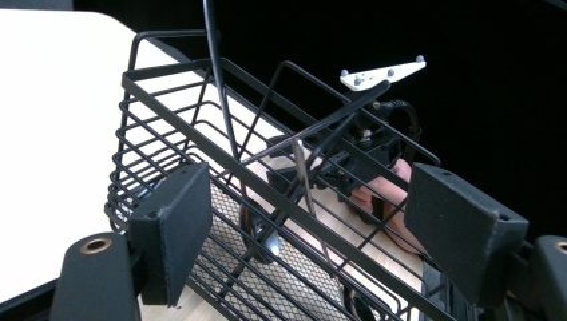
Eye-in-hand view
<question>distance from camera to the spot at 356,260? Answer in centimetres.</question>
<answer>11.2 cm</answer>
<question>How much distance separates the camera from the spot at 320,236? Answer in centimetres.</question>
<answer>11.5 cm</answer>
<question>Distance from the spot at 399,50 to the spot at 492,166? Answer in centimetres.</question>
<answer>53.9 cm</answer>
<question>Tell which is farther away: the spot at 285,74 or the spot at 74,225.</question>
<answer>the spot at 285,74</answer>
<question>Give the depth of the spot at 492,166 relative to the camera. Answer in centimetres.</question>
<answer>103.9 cm</answer>
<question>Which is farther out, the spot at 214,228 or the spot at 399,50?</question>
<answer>the spot at 399,50</answer>
